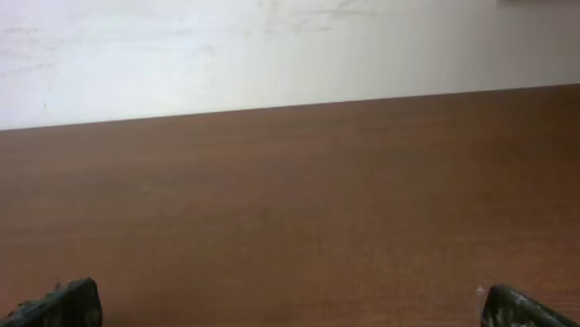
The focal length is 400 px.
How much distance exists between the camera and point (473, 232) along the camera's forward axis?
351mm

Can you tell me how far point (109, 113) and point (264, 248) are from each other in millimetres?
400

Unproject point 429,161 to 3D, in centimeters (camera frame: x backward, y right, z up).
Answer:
(-45.6, 16.0, 0.2)

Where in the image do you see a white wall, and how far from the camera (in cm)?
(273, 22), 55.9 cm

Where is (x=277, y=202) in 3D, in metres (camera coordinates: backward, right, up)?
(-0.413, -0.013, -0.040)

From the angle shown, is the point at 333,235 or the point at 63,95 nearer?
the point at 333,235

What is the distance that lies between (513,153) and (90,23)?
1.888 ft

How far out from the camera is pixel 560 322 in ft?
0.235

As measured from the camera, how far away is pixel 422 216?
0.374 meters

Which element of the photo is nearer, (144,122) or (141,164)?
(141,164)

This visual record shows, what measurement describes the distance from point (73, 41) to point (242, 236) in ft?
1.334

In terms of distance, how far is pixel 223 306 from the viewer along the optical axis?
1.000ft

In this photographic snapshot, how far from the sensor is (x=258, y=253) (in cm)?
35.0

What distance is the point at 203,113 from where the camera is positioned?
62.4cm

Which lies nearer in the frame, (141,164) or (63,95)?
(141,164)

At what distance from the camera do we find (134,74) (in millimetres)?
591

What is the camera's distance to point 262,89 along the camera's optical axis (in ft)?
1.997

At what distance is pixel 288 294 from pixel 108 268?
0.162 m
